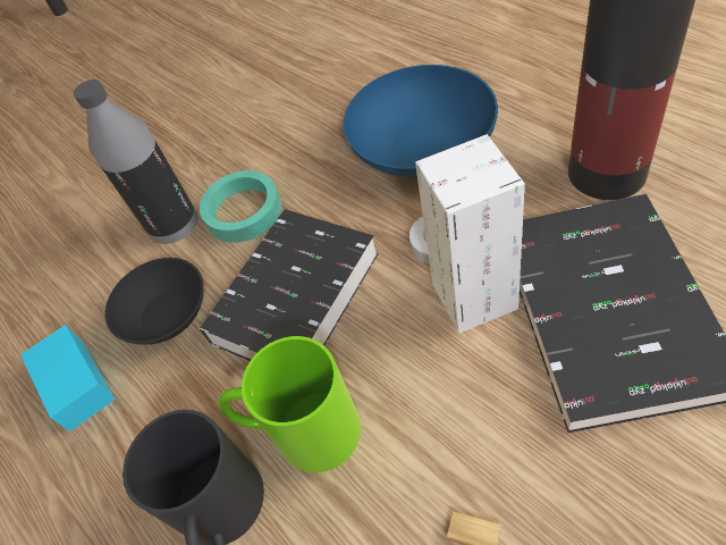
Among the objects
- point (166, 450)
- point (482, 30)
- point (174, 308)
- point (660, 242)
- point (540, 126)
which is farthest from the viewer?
point (482, 30)

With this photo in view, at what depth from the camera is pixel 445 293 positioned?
0.634 meters

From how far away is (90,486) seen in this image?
0.617 meters

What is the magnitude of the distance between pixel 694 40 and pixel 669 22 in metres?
0.376

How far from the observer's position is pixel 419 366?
632 mm

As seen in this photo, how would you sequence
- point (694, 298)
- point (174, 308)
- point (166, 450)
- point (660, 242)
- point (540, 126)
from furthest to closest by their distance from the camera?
point (540, 126) → point (174, 308) → point (660, 242) → point (694, 298) → point (166, 450)

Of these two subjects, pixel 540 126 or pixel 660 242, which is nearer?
pixel 660 242

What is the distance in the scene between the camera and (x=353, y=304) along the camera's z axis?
69.0 cm

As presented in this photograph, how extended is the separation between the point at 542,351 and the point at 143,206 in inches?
18.74

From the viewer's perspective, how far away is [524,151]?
781 mm

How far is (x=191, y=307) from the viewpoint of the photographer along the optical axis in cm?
72.1

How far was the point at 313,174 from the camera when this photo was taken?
82.1 cm

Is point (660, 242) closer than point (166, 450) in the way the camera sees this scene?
No

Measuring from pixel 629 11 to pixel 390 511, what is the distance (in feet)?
1.568

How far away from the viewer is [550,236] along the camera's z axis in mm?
667

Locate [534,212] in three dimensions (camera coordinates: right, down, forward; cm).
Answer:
(19.8, -6.9, 72.1)

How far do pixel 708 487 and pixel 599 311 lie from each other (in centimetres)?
17.4

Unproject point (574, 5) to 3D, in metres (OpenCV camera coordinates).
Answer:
(0.317, -0.400, 0.938)

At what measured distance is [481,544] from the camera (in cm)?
51.5

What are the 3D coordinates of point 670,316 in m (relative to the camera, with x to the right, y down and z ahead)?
(0.290, 0.041, 0.590)

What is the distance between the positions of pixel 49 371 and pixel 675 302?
63.6cm

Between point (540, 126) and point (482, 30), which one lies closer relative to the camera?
point (540, 126)

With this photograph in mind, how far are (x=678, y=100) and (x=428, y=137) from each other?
0.315 meters
